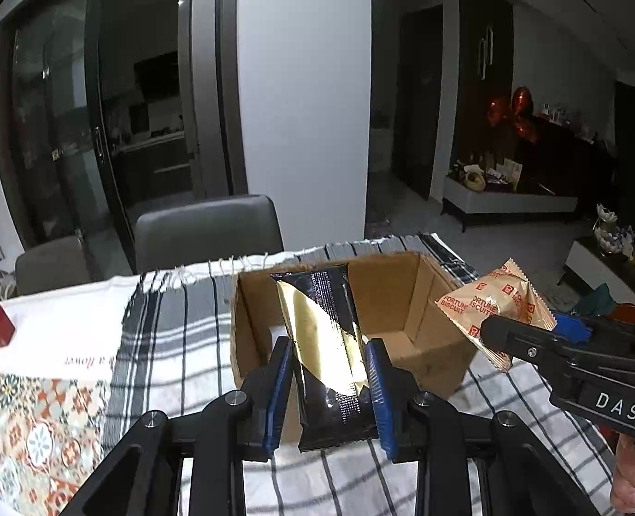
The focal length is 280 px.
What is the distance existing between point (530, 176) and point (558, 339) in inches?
124.24

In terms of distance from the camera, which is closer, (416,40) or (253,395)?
(253,395)

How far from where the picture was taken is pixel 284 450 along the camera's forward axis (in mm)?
274

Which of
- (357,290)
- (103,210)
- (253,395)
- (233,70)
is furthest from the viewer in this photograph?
(103,210)

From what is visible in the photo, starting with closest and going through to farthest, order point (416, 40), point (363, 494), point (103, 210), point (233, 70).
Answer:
point (363, 494), point (233, 70), point (103, 210), point (416, 40)

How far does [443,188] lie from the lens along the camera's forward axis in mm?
2424

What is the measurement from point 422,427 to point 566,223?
399.5cm

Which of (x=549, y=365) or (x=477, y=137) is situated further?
(x=477, y=137)

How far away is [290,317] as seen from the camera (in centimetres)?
12.7

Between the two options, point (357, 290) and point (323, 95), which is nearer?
point (357, 290)

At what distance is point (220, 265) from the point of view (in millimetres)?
596

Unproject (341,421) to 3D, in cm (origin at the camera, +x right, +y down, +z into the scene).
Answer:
(0.9, 6.6, 10.1)

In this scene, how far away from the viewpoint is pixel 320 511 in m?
0.209

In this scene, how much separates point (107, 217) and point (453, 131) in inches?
104.95

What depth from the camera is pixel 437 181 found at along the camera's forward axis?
253.9 centimetres

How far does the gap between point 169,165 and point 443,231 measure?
2961 millimetres

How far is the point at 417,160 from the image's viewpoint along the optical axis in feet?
9.345

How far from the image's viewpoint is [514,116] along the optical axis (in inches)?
74.82

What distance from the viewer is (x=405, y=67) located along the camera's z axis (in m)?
2.594

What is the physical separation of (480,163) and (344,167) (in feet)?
5.441

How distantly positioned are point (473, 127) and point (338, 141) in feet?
5.323

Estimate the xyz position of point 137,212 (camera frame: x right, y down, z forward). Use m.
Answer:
(-2.026, -0.534, 2.694)

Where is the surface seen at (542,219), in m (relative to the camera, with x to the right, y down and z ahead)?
(2.575, -0.496, 2.495)
